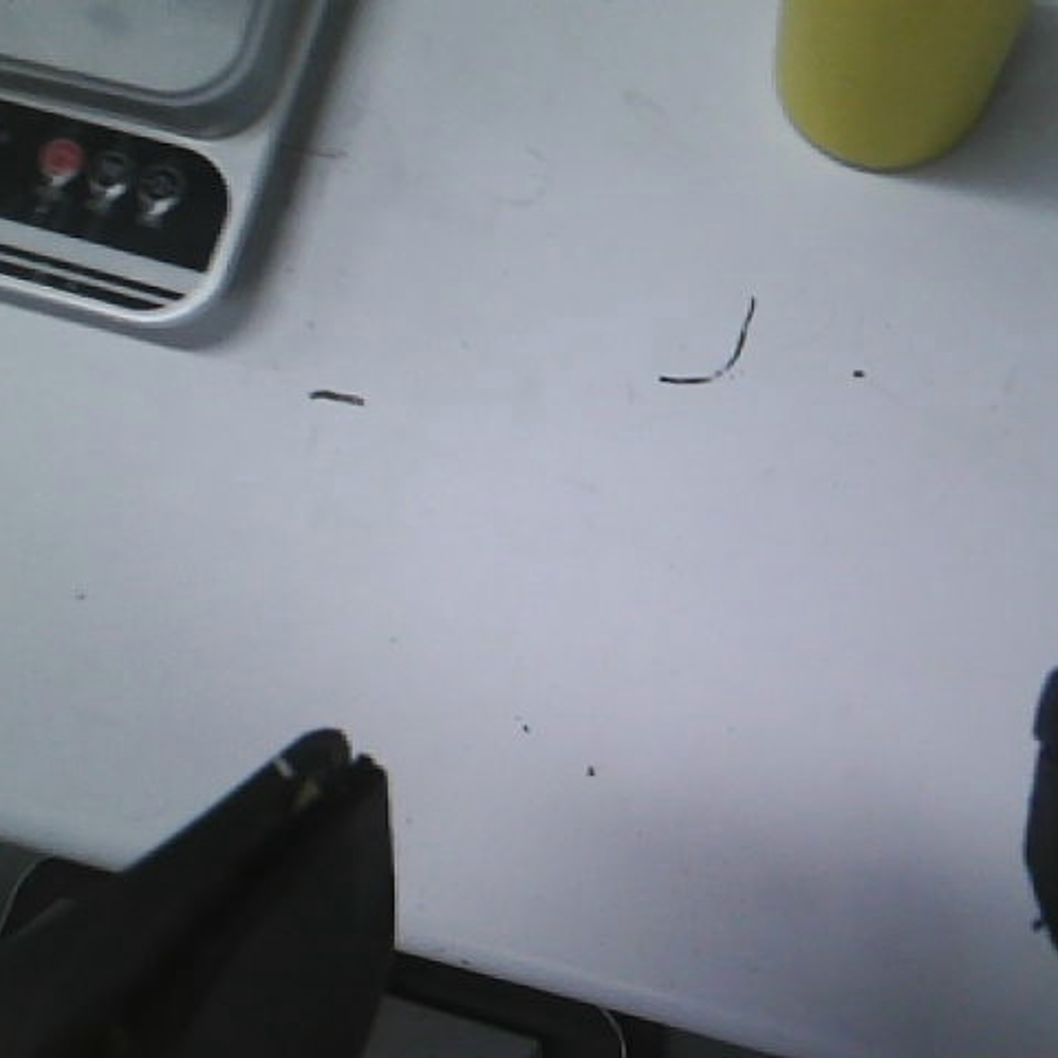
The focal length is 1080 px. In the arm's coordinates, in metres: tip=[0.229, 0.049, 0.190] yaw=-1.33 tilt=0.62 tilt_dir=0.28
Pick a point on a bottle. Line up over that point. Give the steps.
Bottle: pixel (887, 82)
Where the gripper would land: (724, 797)
Offset right in the image ≈ 0.046 m
Offset up in the image ≈ 0.173 m
Image right, in the arm's axes = (cos(yaw), sin(yaw)) = (cos(-1.33), sin(-1.33)) = (0.238, -0.971)
Image up, in the arm's axes = (-sin(yaw), cos(yaw)) = (0.971, 0.238)
Move = offset right × image right + offset up × image up = 0.046 × (0.238, -0.971) + 0.173 × (0.971, 0.238) = (0.179, -0.003) m
Target = tip + move = (0.229, 0.049) + (0.179, -0.003) = (0.408, 0.046) m
Length of the move = √(0.179² + (-0.003)²) = 0.179 m
Already lined up (within 0.02 m)? 0.179 ≥ 0.02, so no
